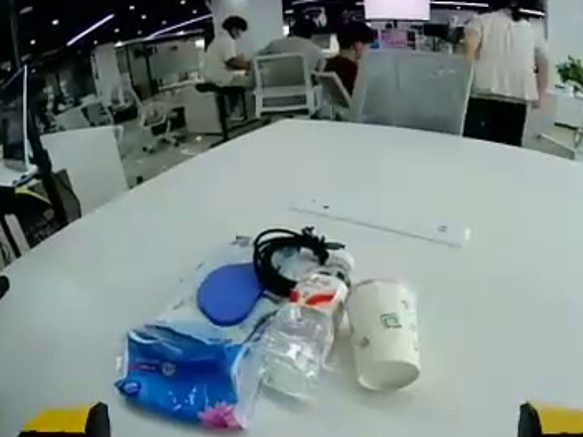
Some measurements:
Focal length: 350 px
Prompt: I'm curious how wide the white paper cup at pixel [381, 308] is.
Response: Somewhere near 5.6 centimeters.

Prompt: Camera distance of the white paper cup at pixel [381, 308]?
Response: 29.8 centimeters, roughly.

